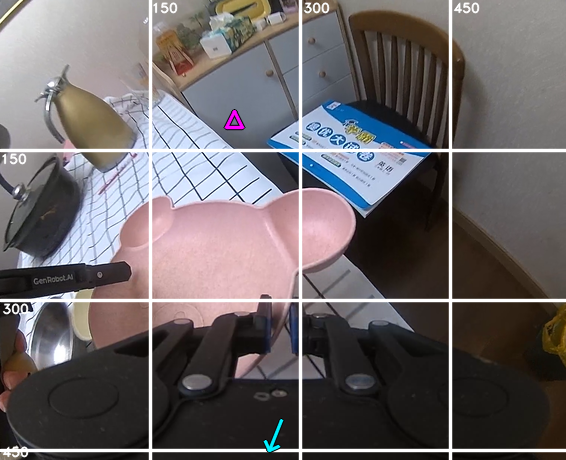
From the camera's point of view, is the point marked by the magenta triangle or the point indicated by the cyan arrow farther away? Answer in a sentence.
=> Out of the point indicated by the cyan arrow and the point marked by the magenta triangle, the one further from the camera is the point marked by the magenta triangle.
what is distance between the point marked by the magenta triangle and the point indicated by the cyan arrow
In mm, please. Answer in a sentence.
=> A string stretched from the point marked by the magenta triangle to the point indicated by the cyan arrow would measure 869 millimeters.
